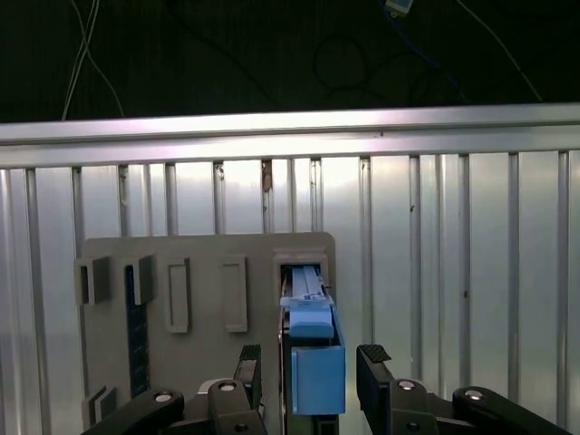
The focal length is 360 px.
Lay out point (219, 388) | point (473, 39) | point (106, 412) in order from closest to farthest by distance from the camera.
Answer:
point (219, 388), point (106, 412), point (473, 39)

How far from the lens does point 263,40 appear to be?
1100 millimetres

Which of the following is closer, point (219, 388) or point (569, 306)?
point (219, 388)

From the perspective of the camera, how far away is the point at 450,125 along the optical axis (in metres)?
0.287

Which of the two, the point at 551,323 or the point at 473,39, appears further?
the point at 473,39

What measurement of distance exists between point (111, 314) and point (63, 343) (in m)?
0.055

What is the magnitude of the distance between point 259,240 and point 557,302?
9.81 inches

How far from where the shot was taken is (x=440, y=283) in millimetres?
296

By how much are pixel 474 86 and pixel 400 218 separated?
3.305 ft

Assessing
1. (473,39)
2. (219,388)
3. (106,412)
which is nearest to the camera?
(219,388)

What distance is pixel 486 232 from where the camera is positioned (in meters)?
0.292

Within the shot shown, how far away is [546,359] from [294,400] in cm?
26.6

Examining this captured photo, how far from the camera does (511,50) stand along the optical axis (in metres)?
1.072

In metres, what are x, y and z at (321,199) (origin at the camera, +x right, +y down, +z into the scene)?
(0.028, -0.018, 0.297)

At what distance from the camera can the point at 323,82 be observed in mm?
1102

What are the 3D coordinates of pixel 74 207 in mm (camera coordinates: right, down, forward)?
(-180, -11, 302)

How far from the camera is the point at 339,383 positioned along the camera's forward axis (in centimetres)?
13.8

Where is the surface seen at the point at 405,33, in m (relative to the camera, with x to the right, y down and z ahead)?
(0.358, -0.570, 1.084)

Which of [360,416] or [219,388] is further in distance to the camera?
[360,416]

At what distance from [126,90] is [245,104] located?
14.98 inches

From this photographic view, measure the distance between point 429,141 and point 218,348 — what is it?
239 millimetres

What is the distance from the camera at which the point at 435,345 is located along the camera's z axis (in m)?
0.297

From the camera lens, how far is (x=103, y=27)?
1.120m
